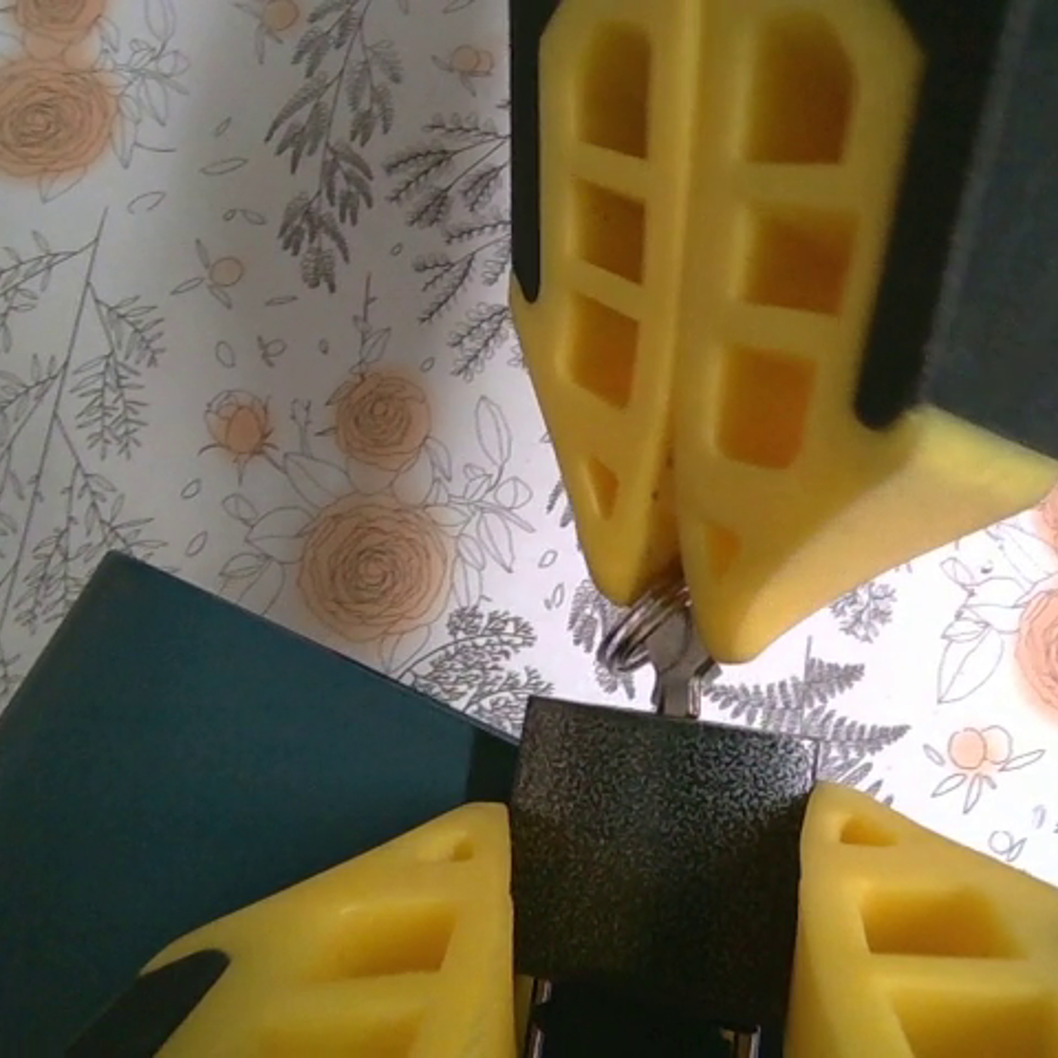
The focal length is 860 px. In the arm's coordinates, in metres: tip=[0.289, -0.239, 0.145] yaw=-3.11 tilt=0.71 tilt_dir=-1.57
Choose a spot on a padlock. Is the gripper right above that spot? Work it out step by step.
Padlock: at (660, 871)
Where the gripper would land: (650, 844)
Gap right in the image ~ 0.000 m
Gap up in the image ~ -0.002 m
Image right, in the arm's axes = (cos(yaw), sin(yaw)) = (cos(-3.11), sin(-3.11)) = (-1.000, -0.032)
Image up, in the arm's axes = (-sin(yaw), cos(yaw)) = (0.032, -1.000)
Move = gap right * image right + gap up * image up = 0.000 * (-1.000, -0.032) + (-0.002) * (0.032, -1.000) = (0.000, 0.002) m
Target = tip + move = (0.289, -0.239) + (0.000, 0.002) = (0.289, -0.237) m
Distance to move = sqrt(0.000**2 + 0.002**2) = 0.002 m
Lined up (within 0.02 m)? 0.002 < 0.02, so yes
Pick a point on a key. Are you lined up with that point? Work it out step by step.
Key: at (677, 673)
Where the gripper would land: (650, 844)
Gap right in the image ~ 0.003 m
Gap up in the image ~ 0.018 m
Image right, in the arm's axes = (cos(yaw), sin(yaw)) = (cos(-3.11), sin(-3.11)) = (-1.000, -0.032)
Image up, in the arm's axes = (-sin(yaw), cos(yaw)) = (0.032, -1.000)
Move = gap right * image right + gap up * image up = 0.003 * (-1.000, -0.032) + 0.018 * (0.032, -1.000) = (-0.002, -0.018) m
Target = tip + move = (0.289, -0.239) + (-0.002, -0.018) = (0.287, -0.257) m
Distance to move = sqrt((-0.002)**2 + (-0.018)**2) = 0.018 m
Lined up (within 0.02 m)? 0.018 < 0.02, so yes
